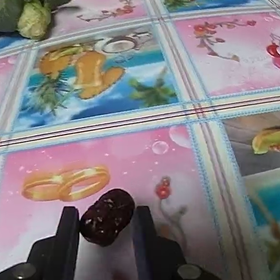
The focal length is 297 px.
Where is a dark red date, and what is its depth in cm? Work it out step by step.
Position in the image: (107, 215)
Edge pixels: (87, 241), (128, 193)
Size in the image = √((128 - 87)² + (241 - 193)²) = 63 px
Actual size ≈ 2.9 cm
Depth = focal length · actual size / size in the image = 297 · 2.9 / 63 = 13.7 cm
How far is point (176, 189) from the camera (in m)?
0.16
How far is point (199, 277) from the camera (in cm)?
7.1
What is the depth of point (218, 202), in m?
0.14
